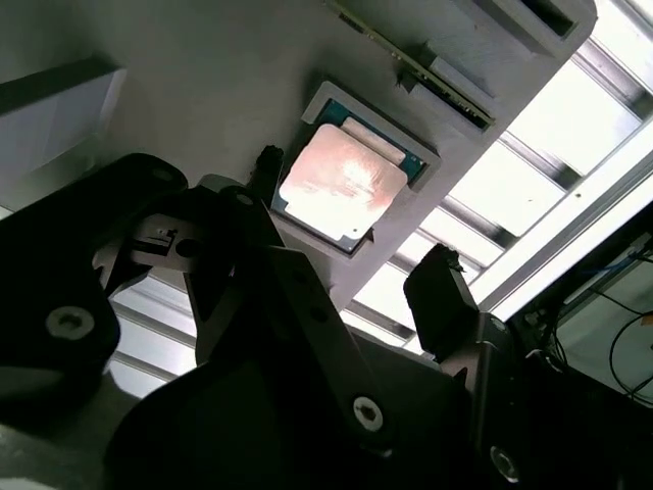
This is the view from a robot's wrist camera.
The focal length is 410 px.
- Please tell me the depth of pixel column 460, row 40 as seen from the camera. Reply in plain English.
- Roughly 0.150 m from the viewpoint.
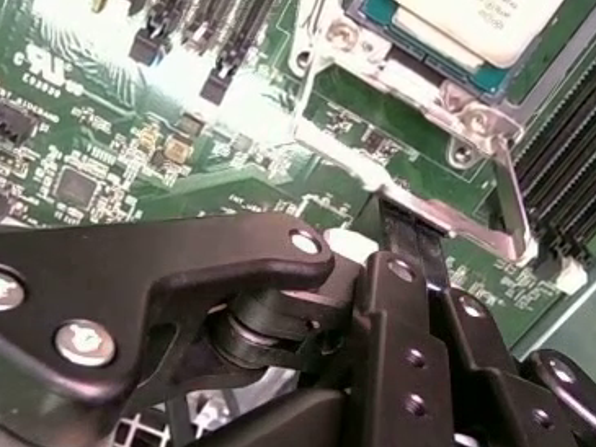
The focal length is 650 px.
- Please tell me the depth of pixel column 539, row 446 as seen from the camera. Reply in plain English.
- Roughly 0.083 m from the viewpoint.
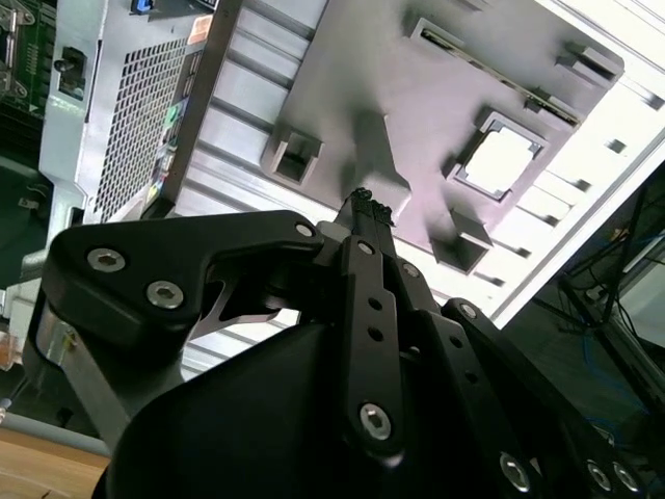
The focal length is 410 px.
- Please tell me the depth of pixel column 388, row 308 as seen from the camera. Reply in plain English.
- Roughly 0.095 m from the viewpoint.
